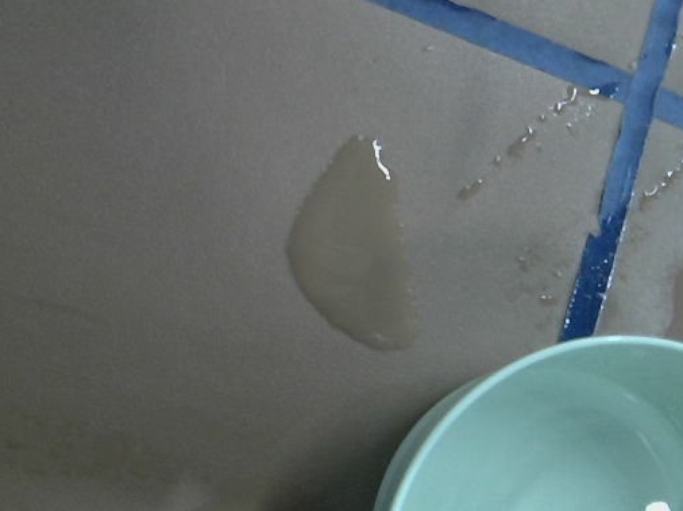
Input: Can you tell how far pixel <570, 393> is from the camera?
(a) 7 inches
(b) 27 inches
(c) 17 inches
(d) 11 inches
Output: a
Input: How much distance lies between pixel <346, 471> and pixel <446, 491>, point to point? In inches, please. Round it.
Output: 1 inch.
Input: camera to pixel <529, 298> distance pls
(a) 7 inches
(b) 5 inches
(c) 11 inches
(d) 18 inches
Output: a
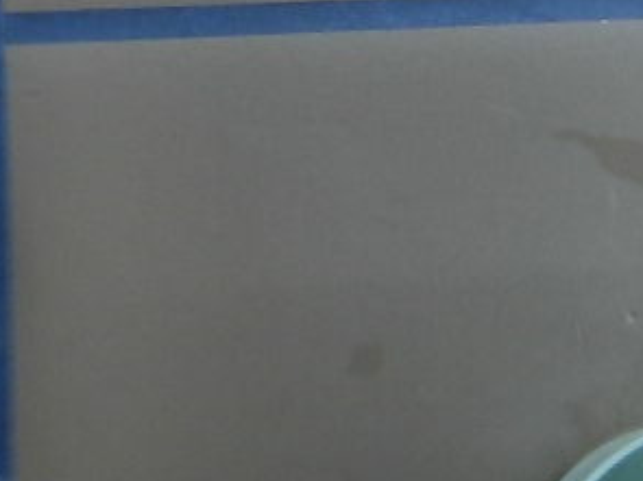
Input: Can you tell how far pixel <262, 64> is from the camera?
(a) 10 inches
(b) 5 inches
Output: a
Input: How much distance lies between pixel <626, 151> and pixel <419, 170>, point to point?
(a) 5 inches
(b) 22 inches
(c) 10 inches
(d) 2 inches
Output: d
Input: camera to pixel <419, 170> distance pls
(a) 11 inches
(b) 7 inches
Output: a
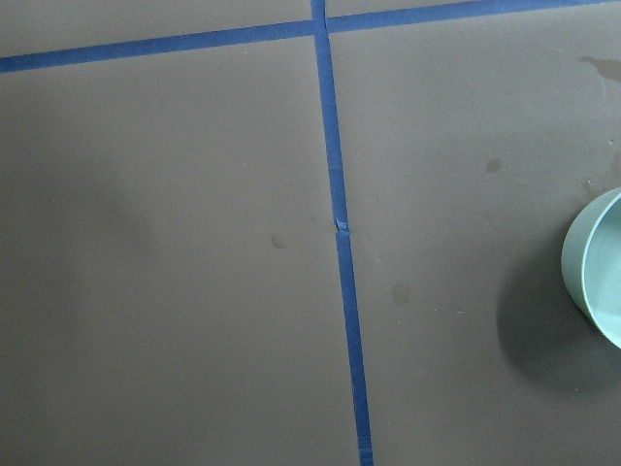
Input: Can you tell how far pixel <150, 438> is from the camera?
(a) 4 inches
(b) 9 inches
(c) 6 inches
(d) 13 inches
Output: d
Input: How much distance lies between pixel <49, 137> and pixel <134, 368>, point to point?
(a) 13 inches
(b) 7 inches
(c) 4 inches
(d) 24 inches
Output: b
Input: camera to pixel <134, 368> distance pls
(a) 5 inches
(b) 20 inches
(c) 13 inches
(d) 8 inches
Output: c
